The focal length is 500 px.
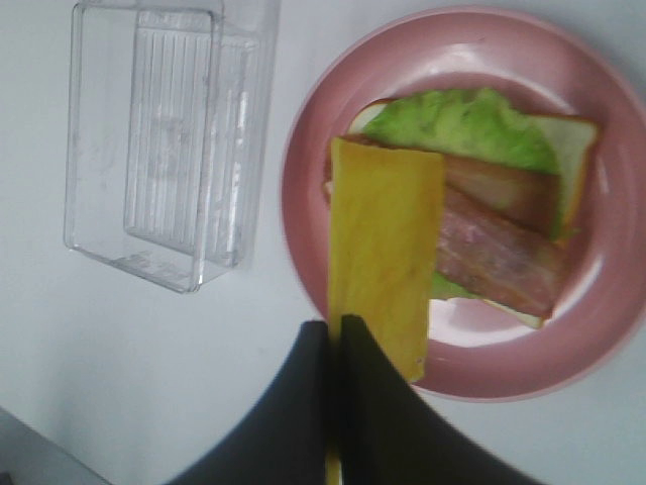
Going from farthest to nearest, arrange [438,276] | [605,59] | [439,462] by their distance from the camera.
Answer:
[438,276], [605,59], [439,462]

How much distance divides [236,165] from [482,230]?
7.40 inches

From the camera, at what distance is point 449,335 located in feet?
0.985

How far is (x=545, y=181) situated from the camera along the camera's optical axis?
0.240m

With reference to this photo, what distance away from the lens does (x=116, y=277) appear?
0.442m

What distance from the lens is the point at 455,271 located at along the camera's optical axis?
0.865 feet

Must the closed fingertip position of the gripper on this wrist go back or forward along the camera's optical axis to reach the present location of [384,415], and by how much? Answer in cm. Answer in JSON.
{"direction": "back", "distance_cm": 3.9}

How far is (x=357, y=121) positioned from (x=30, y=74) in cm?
34.1

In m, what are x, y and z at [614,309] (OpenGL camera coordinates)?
(0.141, -0.041, -0.247)

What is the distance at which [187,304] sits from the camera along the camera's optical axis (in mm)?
407

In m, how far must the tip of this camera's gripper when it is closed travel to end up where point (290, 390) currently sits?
0.034

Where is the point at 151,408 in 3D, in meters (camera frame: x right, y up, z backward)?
(-0.148, -0.159, -0.442)

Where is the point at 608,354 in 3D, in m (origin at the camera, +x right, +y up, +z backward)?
(0.135, -0.061, -0.242)

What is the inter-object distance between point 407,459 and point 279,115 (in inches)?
11.94

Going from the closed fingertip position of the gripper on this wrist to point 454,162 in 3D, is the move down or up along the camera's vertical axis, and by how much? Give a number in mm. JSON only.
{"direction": "up", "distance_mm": 72}

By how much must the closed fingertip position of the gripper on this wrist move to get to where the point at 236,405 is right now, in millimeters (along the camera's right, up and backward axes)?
(-72, -102, -280)

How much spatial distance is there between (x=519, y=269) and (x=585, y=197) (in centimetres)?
5.0

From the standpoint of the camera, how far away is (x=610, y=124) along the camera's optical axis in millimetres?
248

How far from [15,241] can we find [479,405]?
45.5 centimetres

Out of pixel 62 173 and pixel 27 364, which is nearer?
pixel 62 173

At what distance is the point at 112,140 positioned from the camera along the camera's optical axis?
16.51 inches

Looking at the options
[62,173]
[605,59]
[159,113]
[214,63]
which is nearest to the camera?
[605,59]

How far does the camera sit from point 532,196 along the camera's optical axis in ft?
0.799

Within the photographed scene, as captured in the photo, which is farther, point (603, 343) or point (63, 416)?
point (63, 416)

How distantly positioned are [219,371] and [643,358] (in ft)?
0.940

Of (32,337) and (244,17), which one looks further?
(32,337)

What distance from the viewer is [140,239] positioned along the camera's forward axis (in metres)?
0.420
